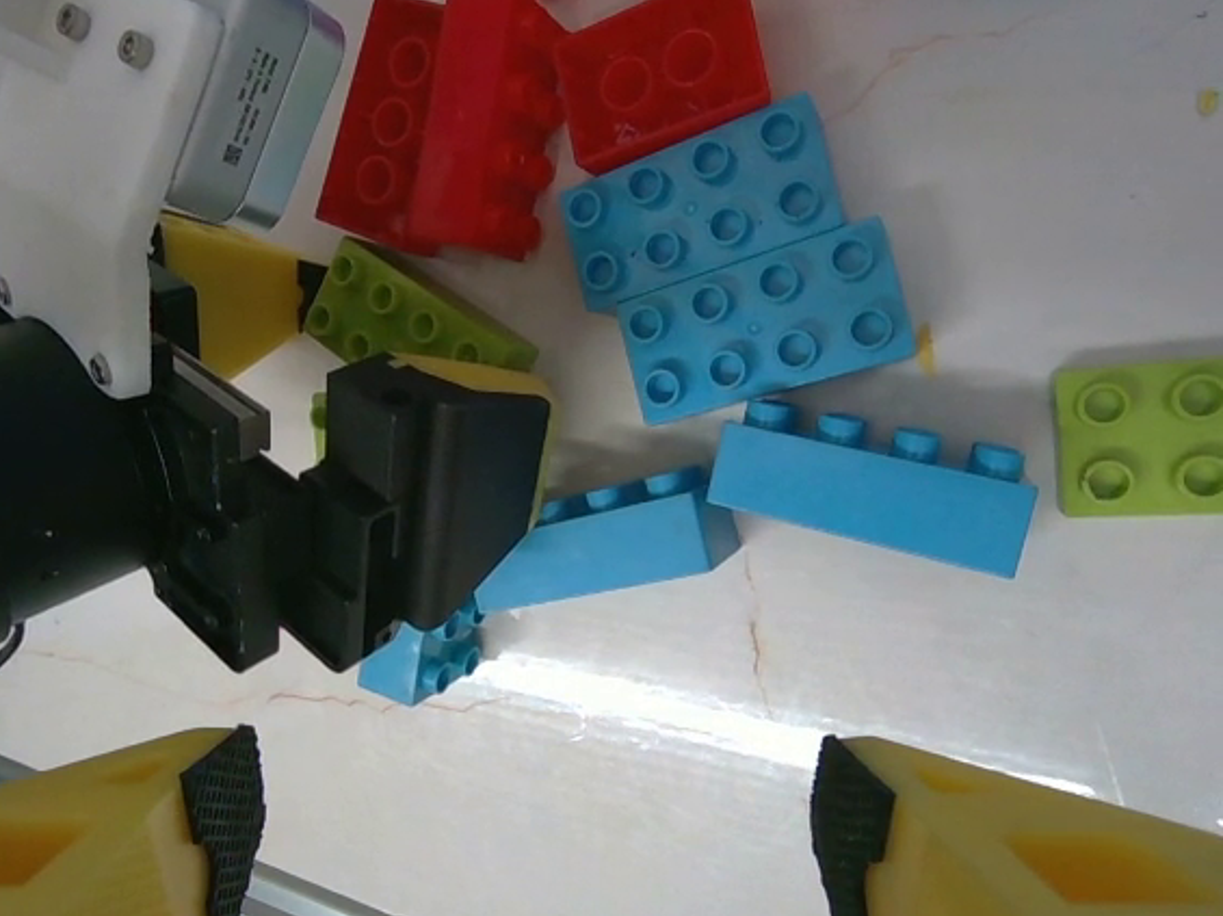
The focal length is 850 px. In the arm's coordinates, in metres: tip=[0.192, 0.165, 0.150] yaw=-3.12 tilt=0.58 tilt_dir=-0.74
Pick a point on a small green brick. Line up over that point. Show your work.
Small green brick: pixel (1139, 425)
Spot straight below the gripper: (768, 561)
Error right in the picture ≈ 0.077 m
Error up in the picture ≈ 0.036 m
Picture right, in the arm's axes = (cos(yaw), sin(yaw)) = (cos(-3.12), sin(-3.12)) = (-1.000, -0.022)
Picture up, in the arm's axes = (-sin(yaw), cos(yaw)) = (0.022, -1.000)
Move = error right · picture right + error up · picture up = 0.077 · (-1.000, -0.022) + 0.036 · (0.022, -1.000) = (-0.076, -0.038) m
Target = tip + move = (0.192, 0.165) + (-0.076, -0.038) = (0.116, 0.127) m
Length of the move = √((-0.076)² + (-0.038)²) = 0.085 m
Already lined up (within 0.02 m)? 0.085 ≥ 0.02, so no
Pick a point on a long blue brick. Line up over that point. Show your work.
Long blue brick: pixel (750, 187)
Spot straight below the gripper: (768, 561)
Error right in the picture ≈ -0.002 m
Error up in the picture ≈ 0.090 m
Picture right, in the arm's axes = (cos(yaw), sin(yaw)) = (cos(-3.12), sin(-3.12)) = (-1.000, -0.022)
Picture up, in the arm's axes = (-sin(yaw), cos(yaw)) = (0.022, -1.000)
Move = error right · picture right + error up · picture up = -0.002 · (-1.000, -0.022) + 0.090 · (0.022, -1.000) = (0.004, -0.090) m
Target = tip + move = (0.192, 0.165) + (0.004, -0.090) = (0.196, 0.075) m
Length of the move = √(0.004² + (-0.090)²) = 0.090 m
Already lined up (within 0.02 m)? 0.090 ≥ 0.02, so no
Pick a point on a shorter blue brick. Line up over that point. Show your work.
Shorter blue brick: pixel (892, 499)
Spot straight below the gripper: (768, 561)
Error right in the picture ≈ 0.030 m
Error up in the picture ≈ 0.021 m
Picture right, in the arm's axes = (cos(yaw), sin(yaw)) = (cos(-3.12), sin(-3.12)) = (-1.000, -0.022)
Picture up, in the arm's axes = (-sin(yaw), cos(yaw)) = (0.022, -1.000)
Move = error right · picture right + error up · picture up = 0.030 · (-1.000, -0.022) + 0.021 · (0.022, -1.000) = (-0.030, -0.022) m
Target = tip + move = (0.192, 0.165) + (-0.030, -0.022) = (0.162, 0.143) m
Length of the move = √((-0.030)² + (-0.022)²) = 0.037 m
Already lined up (within 0.02 m)? 0.037 ≥ 0.02, so no
